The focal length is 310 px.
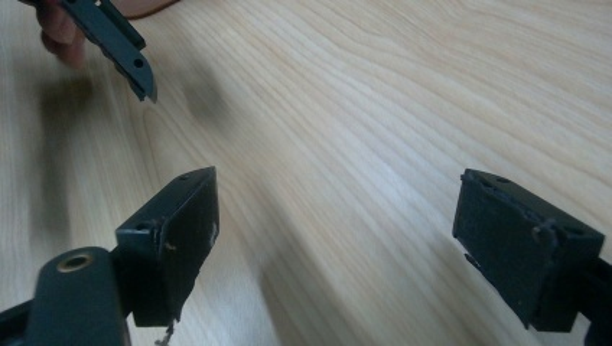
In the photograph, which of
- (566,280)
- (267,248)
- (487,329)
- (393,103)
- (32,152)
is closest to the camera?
(566,280)

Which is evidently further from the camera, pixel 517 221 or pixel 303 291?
pixel 303 291

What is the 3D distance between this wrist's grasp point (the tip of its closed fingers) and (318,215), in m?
0.016

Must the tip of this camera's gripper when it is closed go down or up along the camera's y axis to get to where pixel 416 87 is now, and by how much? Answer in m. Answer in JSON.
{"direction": "up", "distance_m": 0.048}

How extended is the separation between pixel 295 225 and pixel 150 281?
0.221 feet

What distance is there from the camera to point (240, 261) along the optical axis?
4.72 inches

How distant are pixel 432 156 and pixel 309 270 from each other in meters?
0.068

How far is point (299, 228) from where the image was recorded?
0.403 ft

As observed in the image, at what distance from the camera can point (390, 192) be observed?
124mm

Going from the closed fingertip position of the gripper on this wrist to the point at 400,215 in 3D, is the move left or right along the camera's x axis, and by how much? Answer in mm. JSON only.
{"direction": "right", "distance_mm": 27}

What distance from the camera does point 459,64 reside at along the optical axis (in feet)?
0.504

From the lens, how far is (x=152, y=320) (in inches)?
2.54

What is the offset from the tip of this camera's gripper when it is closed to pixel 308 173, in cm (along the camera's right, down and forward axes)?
(-0.8, -0.6, 2.3)

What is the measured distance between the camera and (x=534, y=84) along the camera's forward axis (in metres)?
0.139

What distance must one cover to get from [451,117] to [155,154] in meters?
0.142

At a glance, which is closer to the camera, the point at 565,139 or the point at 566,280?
the point at 566,280

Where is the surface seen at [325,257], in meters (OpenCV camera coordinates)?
(0.007, 0.031, 0.115)

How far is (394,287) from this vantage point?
105mm

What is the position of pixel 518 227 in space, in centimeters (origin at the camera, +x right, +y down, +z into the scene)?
(4.7, 1.2, 6.8)

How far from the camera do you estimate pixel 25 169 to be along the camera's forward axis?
169 mm

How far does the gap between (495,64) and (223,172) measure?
13.9cm

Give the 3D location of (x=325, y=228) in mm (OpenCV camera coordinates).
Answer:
(8, 22, 121)

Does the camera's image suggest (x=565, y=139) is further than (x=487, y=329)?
Yes

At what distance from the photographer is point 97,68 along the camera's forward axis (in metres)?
0.210

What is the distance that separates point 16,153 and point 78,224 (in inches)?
3.04

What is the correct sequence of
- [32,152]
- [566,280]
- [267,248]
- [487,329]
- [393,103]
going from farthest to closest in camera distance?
[32,152]
[393,103]
[267,248]
[487,329]
[566,280]

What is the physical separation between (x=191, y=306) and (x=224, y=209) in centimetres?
3.9
